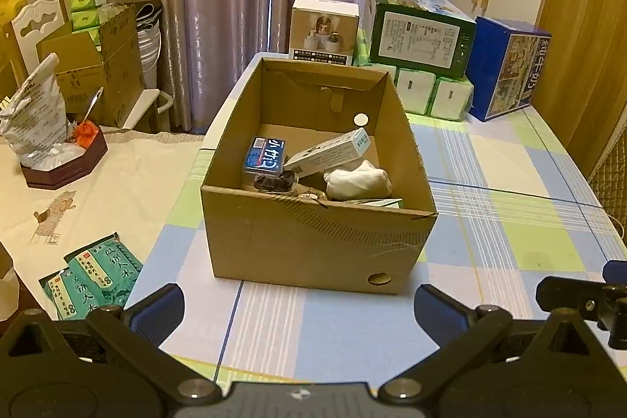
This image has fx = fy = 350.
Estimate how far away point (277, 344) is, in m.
0.33
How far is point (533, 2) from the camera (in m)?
0.71
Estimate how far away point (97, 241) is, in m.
0.72
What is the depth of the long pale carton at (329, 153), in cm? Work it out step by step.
True size ~ 11.8 cm
Endpoints: (290, 169), (369, 139)
Apparent size = sqrt((369 - 290)**2 + (169 - 139)**2) = 85 px
Distance from the camera = focal length * true size / apparent size = 350 * 11.8 / 85 = 48.6 cm
